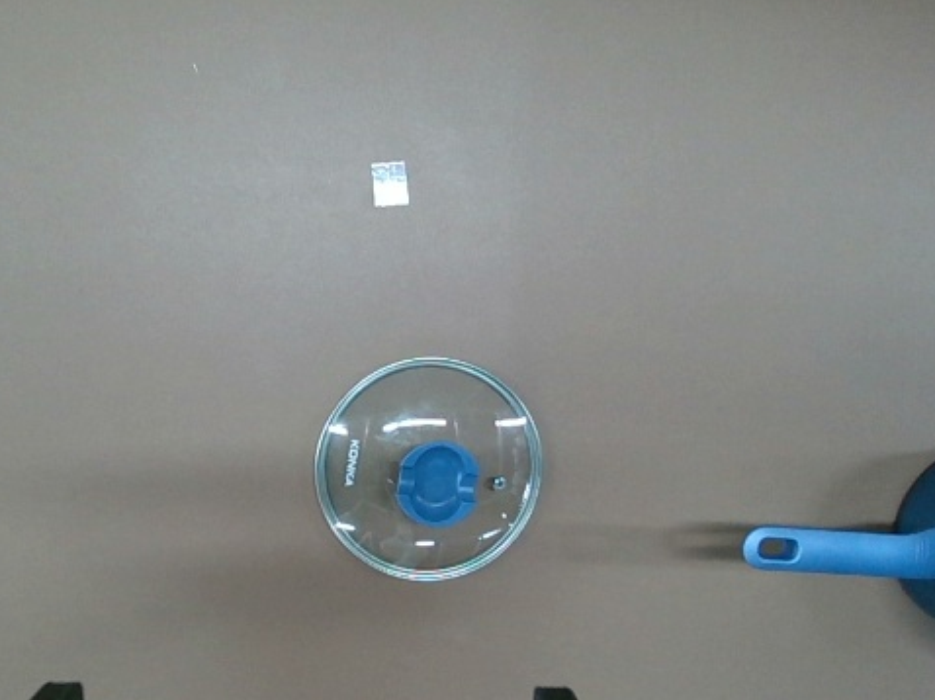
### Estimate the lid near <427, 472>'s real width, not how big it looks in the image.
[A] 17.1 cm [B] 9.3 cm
[A]

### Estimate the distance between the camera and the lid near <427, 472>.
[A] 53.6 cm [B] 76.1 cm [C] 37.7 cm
[A]

